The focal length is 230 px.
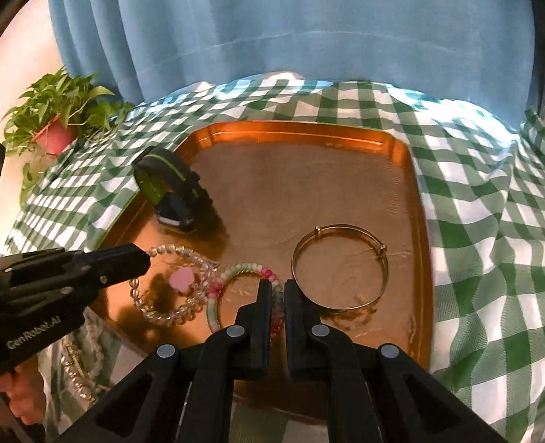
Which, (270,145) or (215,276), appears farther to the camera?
(270,145)

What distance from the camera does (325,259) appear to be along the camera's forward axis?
14.0 cm

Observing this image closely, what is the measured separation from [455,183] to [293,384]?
0.723 feet

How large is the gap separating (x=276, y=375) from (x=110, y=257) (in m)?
0.117

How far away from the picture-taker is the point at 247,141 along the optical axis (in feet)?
0.850

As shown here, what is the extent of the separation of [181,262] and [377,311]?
13.3 centimetres

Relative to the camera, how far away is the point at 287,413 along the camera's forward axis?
0.079 meters

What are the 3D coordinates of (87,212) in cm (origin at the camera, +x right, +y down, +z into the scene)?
(-25.2, -1.4, 22.9)

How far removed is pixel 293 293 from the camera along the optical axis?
3.87 inches

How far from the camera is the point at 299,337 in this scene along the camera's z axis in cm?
6.9

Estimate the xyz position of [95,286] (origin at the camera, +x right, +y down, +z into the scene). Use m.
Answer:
(-0.099, 0.035, 0.092)

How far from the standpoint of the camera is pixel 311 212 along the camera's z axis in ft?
0.554

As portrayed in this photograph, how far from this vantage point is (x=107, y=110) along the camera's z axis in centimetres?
42.9

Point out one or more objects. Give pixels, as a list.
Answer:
- clear glassy bead bracelet [170, 284]
- thin gold bangle [340, 267]
- dark watch [173, 196]
- pink-and-pale-green bead bracelet [243, 269]
- green-checked cloth [500, 236]

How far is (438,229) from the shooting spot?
137mm

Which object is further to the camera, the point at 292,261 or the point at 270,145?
the point at 270,145

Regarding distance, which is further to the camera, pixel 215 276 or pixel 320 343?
pixel 215 276

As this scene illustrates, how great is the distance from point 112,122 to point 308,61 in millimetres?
510
